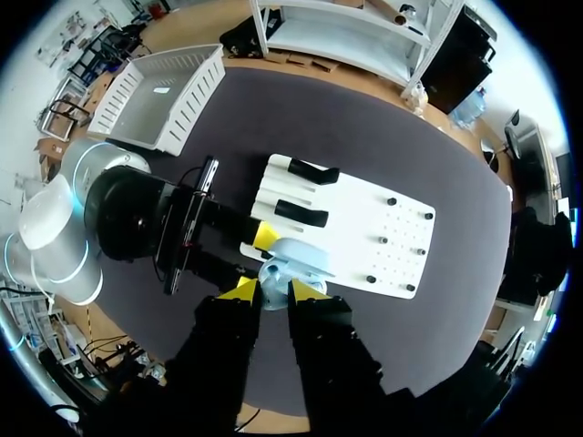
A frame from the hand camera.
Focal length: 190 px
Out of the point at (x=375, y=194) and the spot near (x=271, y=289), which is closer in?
The spot near (x=271, y=289)

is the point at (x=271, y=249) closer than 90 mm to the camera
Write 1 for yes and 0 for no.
0

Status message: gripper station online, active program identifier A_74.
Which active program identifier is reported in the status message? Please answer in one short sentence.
The active program identifier is A_74.

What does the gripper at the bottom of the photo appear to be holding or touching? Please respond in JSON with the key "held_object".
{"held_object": "a pale blue, translucent object"}

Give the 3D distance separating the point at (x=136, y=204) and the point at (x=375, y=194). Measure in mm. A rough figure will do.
Approx. 294 mm

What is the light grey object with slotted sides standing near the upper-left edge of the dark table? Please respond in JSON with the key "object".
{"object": "plastic basket"}

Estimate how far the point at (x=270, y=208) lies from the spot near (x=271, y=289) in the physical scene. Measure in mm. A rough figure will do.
Approx. 174 mm

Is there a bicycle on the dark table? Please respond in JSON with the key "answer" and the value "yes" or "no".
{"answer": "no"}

